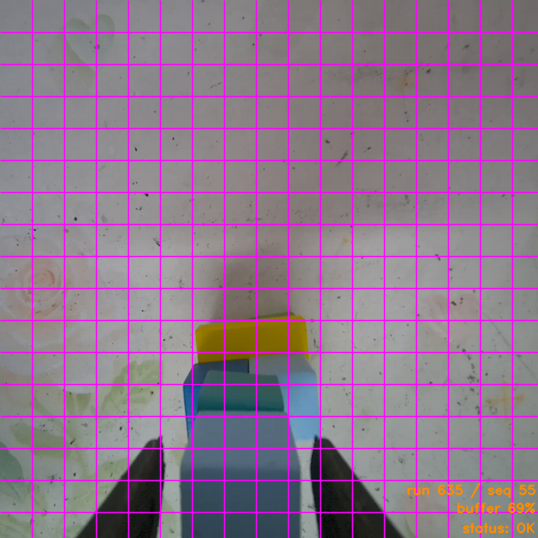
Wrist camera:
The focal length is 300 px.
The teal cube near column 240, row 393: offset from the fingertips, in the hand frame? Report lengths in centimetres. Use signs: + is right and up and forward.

(+0.2, +0.5, +1.9)

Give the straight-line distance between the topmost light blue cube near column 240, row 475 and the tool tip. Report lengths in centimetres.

2.1

